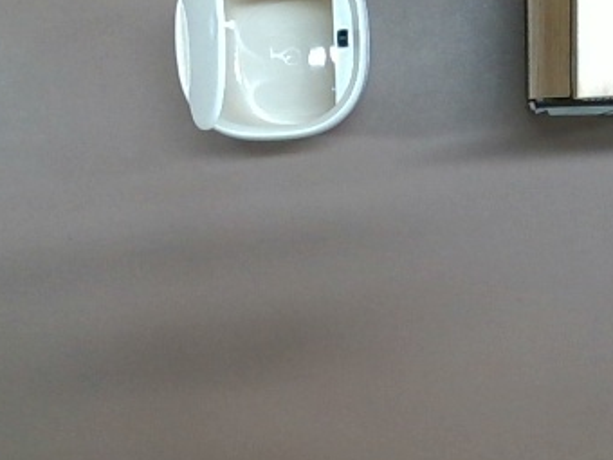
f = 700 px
camera depth of the spot at pixel (413, 31) = 59.0 cm
distance from the spot at pixel (431, 38) to the spot at pixel (498, 26) = 5.6 cm
the spot at pixel (114, 177) distance from lens = 64.1 cm
the spot at pixel (0, 184) to the spot at pixel (114, 177) straight line = 11.2 cm
the spot at pixel (204, 388)–the spot at pixel (413, 31) distance = 37.8 cm
the spot at pixel (204, 388) depth (from camera) = 66.2 cm
